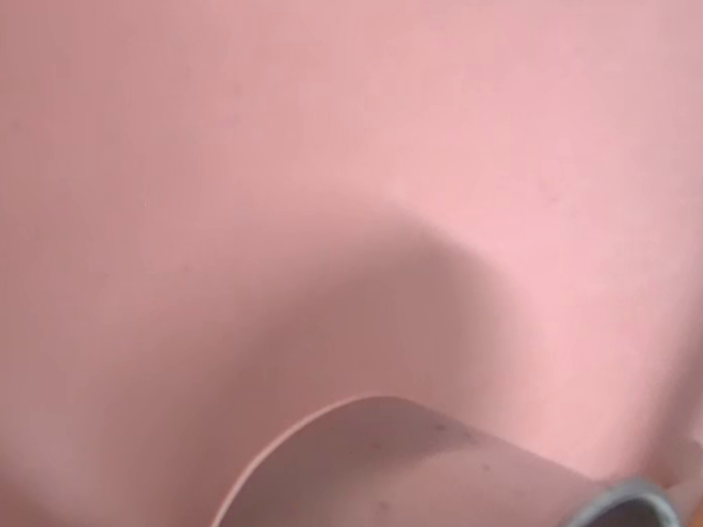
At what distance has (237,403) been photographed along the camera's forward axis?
0.293 feet

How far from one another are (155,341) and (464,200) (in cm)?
5.4

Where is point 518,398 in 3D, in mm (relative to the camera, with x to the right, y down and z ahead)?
(30, 25, 142)

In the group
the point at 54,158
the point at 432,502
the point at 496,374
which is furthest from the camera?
the point at 496,374

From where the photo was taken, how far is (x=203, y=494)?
8.9 cm

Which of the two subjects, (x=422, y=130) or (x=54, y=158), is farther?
(x=422, y=130)

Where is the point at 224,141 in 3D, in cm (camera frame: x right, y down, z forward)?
(-1.5, -1.3, 7.7)

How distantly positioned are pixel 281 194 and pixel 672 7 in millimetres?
92

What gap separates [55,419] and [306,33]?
0.165ft

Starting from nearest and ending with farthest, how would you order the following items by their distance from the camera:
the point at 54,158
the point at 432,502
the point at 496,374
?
the point at 54,158, the point at 432,502, the point at 496,374

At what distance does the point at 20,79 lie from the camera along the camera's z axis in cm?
5.9

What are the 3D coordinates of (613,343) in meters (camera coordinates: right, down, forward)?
(0.053, 0.017, 0.167)

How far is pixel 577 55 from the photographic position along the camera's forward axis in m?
0.125

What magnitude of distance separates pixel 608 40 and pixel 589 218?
1.13 inches

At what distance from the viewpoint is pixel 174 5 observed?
0.069 meters

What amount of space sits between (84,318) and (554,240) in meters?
0.090

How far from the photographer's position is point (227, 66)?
75mm

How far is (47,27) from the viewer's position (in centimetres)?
6.0

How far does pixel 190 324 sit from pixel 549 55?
7.1cm

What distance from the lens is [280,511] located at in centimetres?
8.8

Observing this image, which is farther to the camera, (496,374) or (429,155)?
(496,374)

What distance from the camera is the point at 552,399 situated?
0.501 feet
